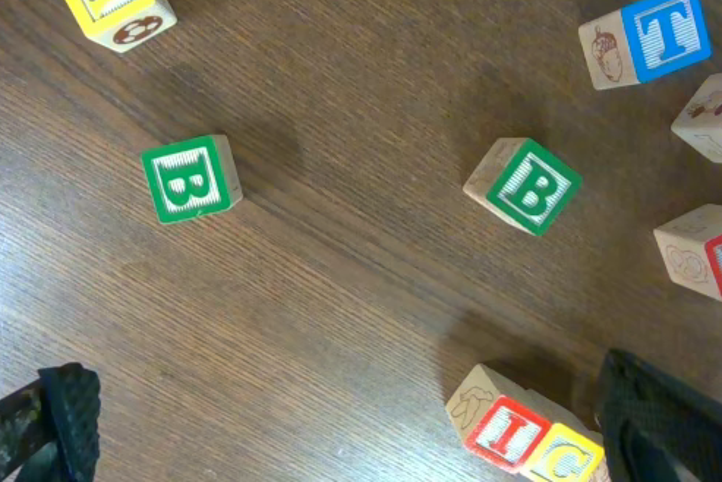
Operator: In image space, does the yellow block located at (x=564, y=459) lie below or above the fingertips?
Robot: below
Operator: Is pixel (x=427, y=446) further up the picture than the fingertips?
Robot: no
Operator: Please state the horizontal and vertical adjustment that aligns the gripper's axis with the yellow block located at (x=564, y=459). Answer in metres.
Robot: right: 0.106 m, then down: 0.119 m
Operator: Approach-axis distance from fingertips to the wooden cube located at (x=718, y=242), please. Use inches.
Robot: 4.1 in
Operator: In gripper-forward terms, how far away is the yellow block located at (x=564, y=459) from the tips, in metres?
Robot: 0.073 m
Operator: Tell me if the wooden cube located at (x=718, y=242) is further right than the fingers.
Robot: yes
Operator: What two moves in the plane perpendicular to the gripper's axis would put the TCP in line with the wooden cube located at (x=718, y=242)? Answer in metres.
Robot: right: 0.164 m, then down: 0.024 m
